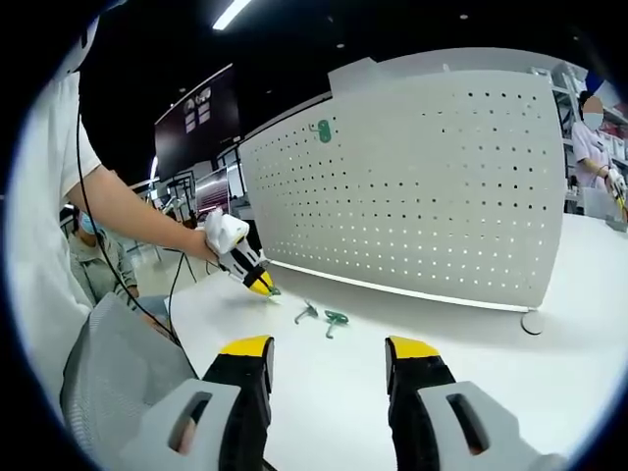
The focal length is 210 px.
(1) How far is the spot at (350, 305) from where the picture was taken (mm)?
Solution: It's 371 mm away.
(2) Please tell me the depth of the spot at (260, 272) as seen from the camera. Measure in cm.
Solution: About 41.2 cm.
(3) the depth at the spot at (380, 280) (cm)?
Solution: Estimated at 39.4 cm.
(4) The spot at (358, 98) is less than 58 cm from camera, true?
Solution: Yes.
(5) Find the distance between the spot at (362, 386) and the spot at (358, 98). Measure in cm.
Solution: 41.6 cm
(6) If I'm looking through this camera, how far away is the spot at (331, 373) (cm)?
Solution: 23.5 cm or so.
